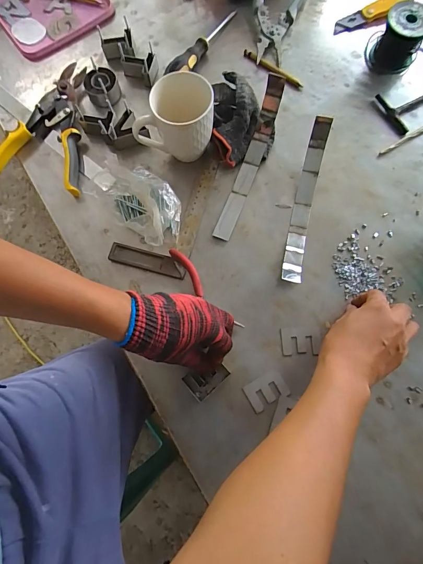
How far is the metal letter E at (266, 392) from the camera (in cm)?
44.1
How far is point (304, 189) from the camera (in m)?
0.47
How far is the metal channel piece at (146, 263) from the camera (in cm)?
48.5
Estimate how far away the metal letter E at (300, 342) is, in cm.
45.5
